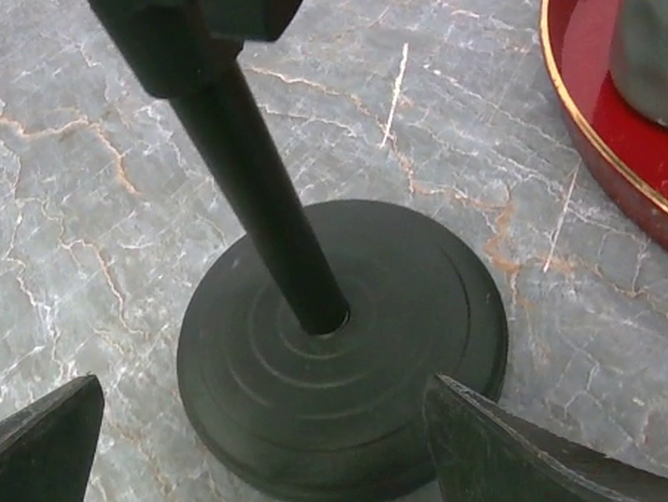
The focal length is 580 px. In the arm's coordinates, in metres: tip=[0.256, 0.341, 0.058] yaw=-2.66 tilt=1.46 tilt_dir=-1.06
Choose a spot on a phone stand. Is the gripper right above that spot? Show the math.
Phone stand: at (406, 312)
Going straight down, the gripper lands at: (287, 436)
Error right in the picture ≈ 0.040 m
Error up in the picture ≈ 0.036 m
Picture right, in the arm's axes = (cos(yaw), sin(yaw)) = (cos(-2.66), sin(-2.66)) = (-0.886, -0.463)
Picture up, in the arm's axes = (-sin(yaw), cos(yaw)) = (0.463, -0.886)
Move = error right × picture right + error up × picture up = 0.040 × (-0.886, -0.463) + 0.036 × (0.463, -0.886) = (-0.019, -0.050) m
Goal = tip + move = (0.256, 0.341) + (-0.019, -0.050) = (0.237, 0.291) m
Distance to move = √((-0.019)² + (-0.050)²) = 0.053 m
Lined up (within 0.02 m)? 0.053 ≥ 0.02, so no
